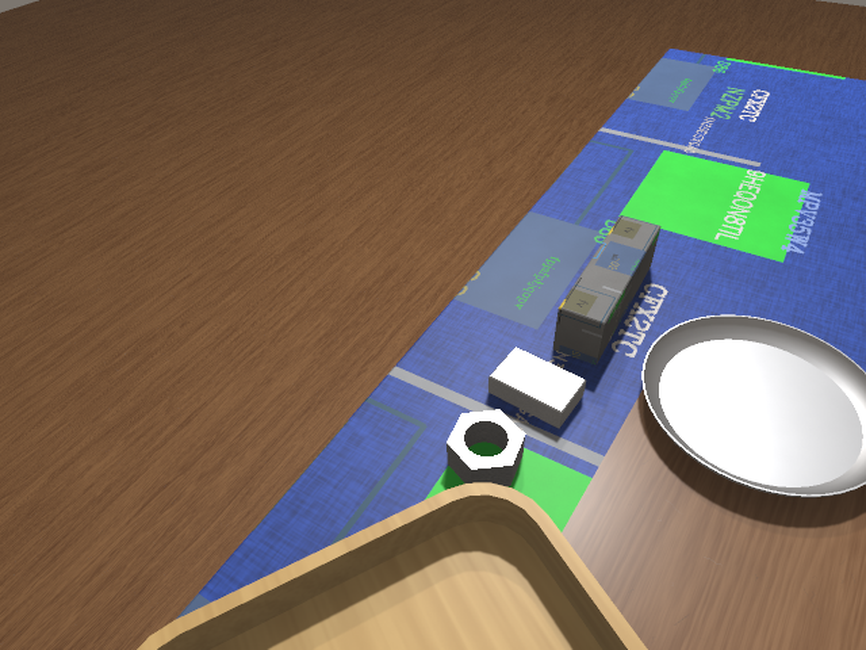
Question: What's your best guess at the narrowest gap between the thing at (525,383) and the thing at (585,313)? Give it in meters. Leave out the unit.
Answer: 0.025

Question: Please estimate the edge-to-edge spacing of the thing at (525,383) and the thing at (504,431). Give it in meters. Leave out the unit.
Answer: 0.022

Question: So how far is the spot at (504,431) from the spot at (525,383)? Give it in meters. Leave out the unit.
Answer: 0.040

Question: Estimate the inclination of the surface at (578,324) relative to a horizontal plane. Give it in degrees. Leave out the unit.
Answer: 90

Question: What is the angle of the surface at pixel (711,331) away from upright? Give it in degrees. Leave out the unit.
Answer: 53

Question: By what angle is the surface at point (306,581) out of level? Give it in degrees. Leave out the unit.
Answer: 89

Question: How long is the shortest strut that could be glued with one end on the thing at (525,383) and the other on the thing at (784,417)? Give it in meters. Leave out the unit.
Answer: 0.034

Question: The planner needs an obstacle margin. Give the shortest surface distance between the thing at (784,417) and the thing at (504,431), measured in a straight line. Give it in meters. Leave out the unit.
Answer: 0.078

